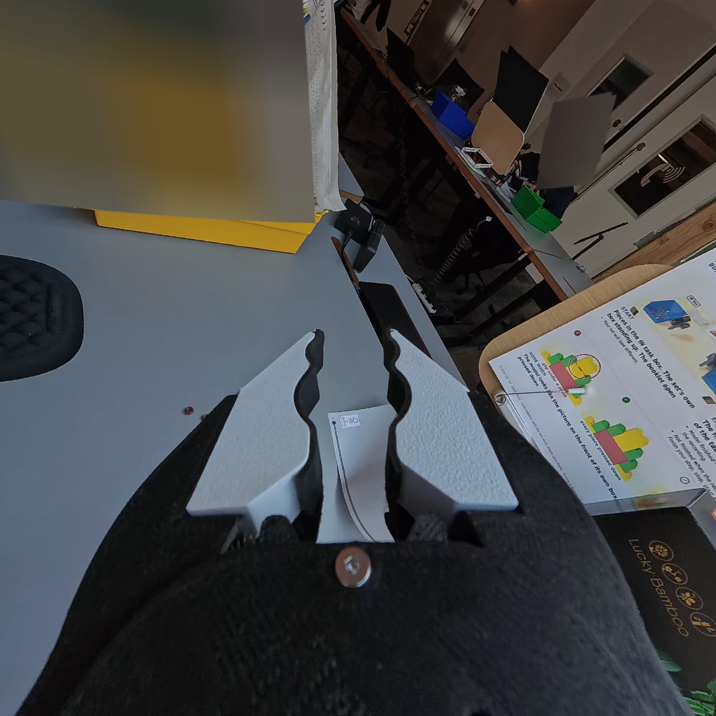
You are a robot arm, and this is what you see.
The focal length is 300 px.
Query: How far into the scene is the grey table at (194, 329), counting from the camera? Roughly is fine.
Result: roughly 0.36 meters
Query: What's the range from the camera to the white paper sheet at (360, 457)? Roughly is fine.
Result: roughly 0.39 meters
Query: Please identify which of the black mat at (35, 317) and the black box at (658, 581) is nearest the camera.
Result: the black box
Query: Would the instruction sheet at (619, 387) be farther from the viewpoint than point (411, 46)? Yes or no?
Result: no
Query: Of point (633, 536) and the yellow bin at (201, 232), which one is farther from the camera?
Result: the yellow bin at (201, 232)
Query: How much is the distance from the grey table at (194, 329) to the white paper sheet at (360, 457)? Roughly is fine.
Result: roughly 0.26 meters
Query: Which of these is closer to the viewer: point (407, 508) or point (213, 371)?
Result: point (407, 508)
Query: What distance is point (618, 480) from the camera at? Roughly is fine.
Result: roughly 0.32 meters
